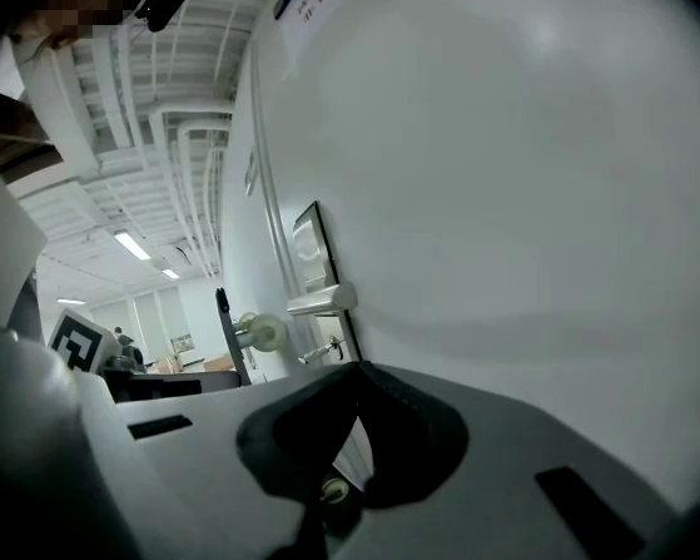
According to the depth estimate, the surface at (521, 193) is 79 mm from the camera.
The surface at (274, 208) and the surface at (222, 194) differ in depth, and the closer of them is the surface at (274, 208).
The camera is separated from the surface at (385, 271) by 178 mm.
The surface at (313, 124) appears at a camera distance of 204 mm.
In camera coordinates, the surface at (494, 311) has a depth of 109 mm.
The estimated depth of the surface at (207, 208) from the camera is 1645 mm.
